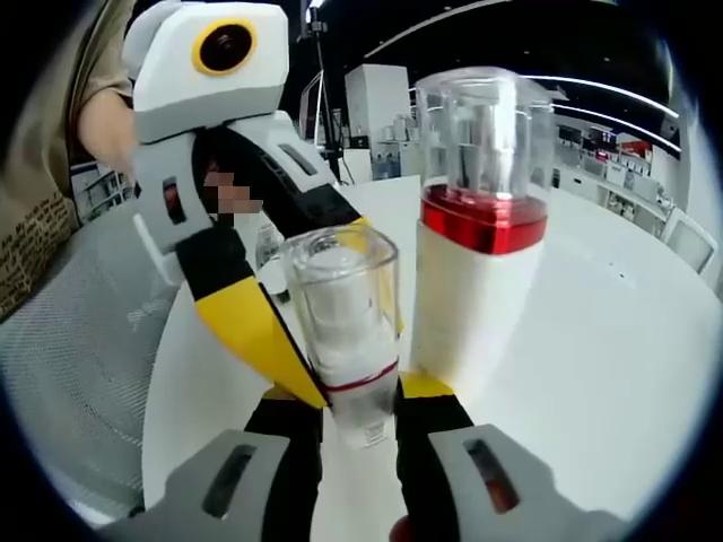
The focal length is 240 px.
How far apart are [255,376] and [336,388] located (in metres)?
0.130

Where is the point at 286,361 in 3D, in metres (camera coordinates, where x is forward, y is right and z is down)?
(0.070, -0.023, 0.029)

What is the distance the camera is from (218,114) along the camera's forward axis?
8.1 centimetres

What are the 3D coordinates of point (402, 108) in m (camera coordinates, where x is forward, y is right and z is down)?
(3.883, 0.874, -3.226)

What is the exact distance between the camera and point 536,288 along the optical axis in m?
0.220

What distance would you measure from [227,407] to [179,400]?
0.055 meters

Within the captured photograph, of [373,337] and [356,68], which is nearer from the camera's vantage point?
[373,337]

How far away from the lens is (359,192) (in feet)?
2.083

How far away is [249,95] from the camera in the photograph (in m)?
0.083

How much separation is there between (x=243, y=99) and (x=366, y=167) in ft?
7.291

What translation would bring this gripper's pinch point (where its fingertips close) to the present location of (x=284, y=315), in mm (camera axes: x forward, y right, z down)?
(102, -87, -10)

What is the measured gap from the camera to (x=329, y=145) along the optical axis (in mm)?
746

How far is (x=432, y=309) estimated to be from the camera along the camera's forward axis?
0.276 feet

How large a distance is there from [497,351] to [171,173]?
0.152m

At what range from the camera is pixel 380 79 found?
3.492 metres

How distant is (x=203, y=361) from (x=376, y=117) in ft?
15.236

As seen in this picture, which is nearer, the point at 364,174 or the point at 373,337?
the point at 373,337

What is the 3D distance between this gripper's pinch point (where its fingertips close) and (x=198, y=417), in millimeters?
150

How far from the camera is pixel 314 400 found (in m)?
0.075

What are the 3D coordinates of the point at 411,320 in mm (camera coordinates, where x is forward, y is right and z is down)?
(208, 48, 44)

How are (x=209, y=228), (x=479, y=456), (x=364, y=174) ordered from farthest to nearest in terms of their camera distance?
1. (x=364, y=174)
2. (x=209, y=228)
3. (x=479, y=456)

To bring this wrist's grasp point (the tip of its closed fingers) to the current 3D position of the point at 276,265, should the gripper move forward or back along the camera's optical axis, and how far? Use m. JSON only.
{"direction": "forward", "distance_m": 0.125}

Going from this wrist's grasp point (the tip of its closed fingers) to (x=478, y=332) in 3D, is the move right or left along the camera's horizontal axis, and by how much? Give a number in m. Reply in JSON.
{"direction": "right", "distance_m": 0.029}

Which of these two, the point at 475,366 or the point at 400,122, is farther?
the point at 400,122

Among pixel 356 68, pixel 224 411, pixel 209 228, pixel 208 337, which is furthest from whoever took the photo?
pixel 356 68

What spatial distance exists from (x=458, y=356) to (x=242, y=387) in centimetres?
16.4

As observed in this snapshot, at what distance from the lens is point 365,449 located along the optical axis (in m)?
0.115
